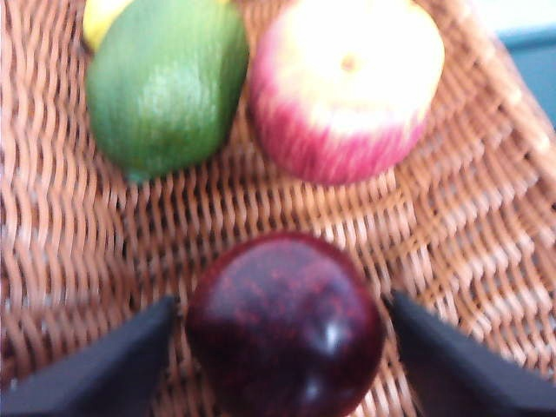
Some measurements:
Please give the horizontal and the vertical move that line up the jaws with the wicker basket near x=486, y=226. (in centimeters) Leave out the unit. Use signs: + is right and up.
7.8, 1.0
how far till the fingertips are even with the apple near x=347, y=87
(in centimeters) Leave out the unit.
2.8
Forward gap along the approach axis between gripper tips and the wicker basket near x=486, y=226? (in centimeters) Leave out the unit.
3.8
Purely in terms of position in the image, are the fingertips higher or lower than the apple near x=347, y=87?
lower
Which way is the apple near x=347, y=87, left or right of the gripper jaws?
right
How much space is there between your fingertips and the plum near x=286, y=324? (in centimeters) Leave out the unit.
2.0
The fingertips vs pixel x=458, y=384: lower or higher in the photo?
higher
